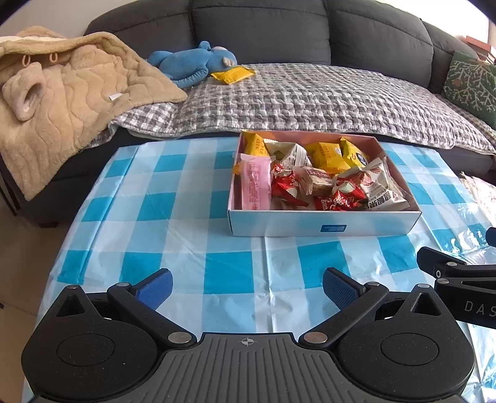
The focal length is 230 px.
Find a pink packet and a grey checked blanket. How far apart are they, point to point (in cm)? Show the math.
Pink packet: pixel (256, 186), depth ≈ 28.3 cm
Grey checked blanket: pixel (310, 102), depth ≈ 46.3 cm
Offset across the image ≈ 25.1 cm
Depth offset = 46.3 - 28.3 = 18.0 cm
Straight-line distance = √(offset across the image² + depth offset²) = √(25.1² + 18.0²) = 30.9 cm
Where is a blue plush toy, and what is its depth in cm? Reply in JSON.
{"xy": [192, 64], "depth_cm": 60.7}
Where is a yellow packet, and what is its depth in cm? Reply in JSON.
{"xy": [232, 74], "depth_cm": 58.2}
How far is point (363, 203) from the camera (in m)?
0.25
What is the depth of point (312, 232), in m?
0.27
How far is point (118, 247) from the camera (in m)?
0.28
